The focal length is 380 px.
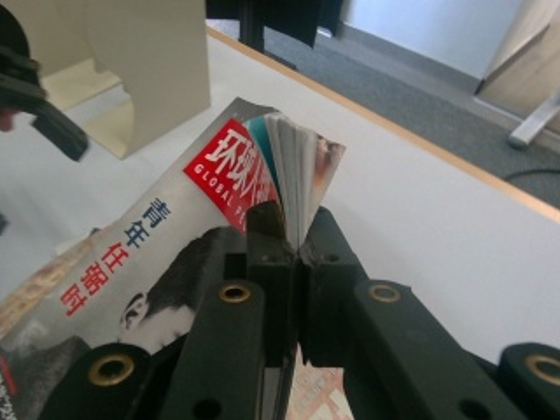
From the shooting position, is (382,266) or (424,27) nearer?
(382,266)

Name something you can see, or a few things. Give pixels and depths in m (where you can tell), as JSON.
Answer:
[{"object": "magazine", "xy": [170, 252]}, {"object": "rack", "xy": [133, 60], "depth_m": 0.341}]

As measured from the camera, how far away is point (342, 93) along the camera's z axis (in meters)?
1.69

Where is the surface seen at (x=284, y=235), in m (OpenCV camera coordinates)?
(0.001, 0.006, 0.092)

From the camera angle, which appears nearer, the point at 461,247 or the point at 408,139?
the point at 461,247

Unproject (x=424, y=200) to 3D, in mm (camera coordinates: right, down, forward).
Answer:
(144, -10, 393)

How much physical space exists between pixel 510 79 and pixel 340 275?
2.15 m

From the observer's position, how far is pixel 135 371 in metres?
0.05

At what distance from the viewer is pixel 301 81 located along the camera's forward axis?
532mm

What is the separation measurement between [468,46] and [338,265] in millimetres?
1882

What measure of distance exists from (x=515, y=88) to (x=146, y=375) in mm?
2127

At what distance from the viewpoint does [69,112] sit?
445 mm

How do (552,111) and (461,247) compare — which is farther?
(552,111)

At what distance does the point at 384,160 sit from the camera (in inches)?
16.91

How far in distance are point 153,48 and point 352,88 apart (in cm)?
149.4

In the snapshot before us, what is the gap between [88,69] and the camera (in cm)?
50.6

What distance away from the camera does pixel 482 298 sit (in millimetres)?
325

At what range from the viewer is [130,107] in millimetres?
457
